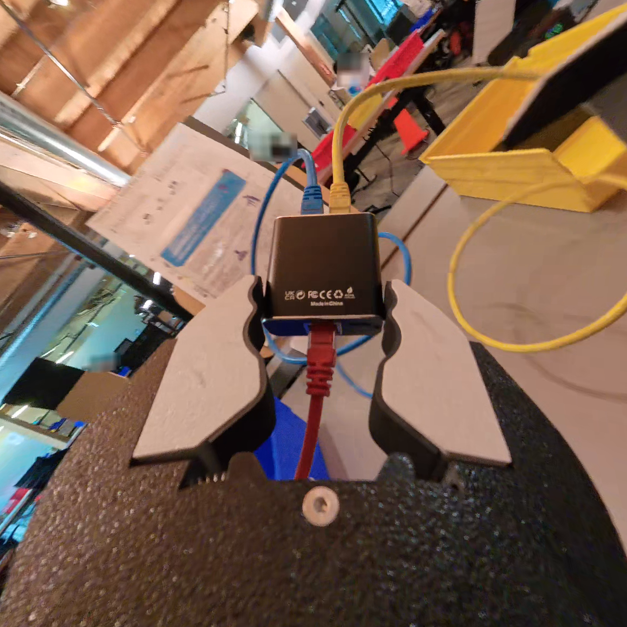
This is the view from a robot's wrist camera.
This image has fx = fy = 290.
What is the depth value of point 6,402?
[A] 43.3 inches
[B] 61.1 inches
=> B
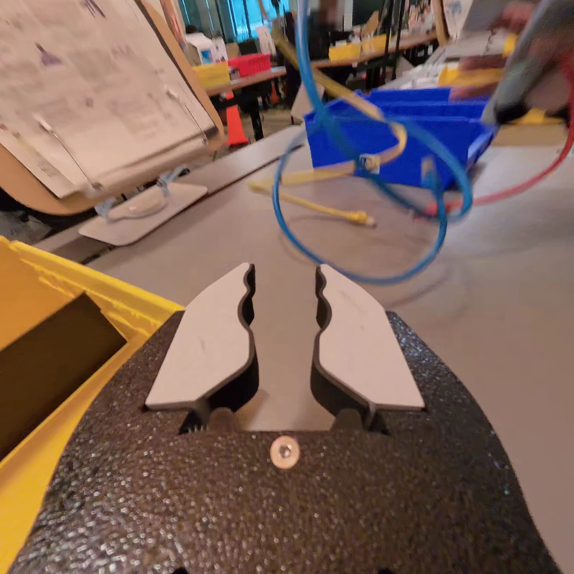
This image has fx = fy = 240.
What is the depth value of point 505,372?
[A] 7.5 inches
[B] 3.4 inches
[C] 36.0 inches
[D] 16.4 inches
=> A
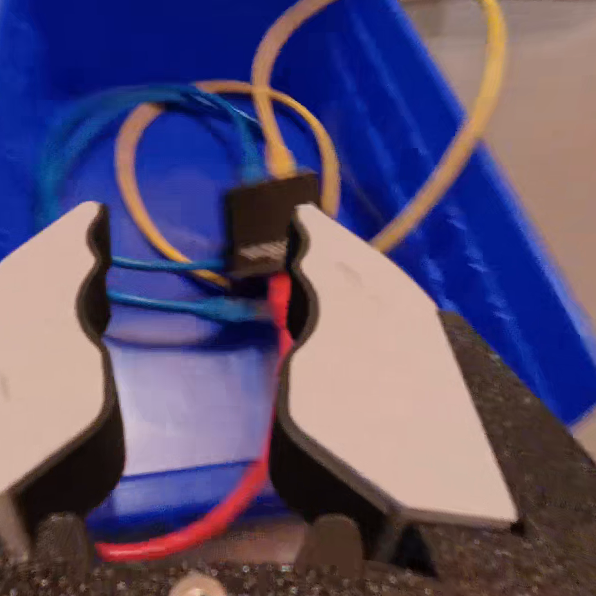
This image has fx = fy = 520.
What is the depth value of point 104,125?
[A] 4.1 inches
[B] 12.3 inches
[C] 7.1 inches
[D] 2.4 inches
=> B
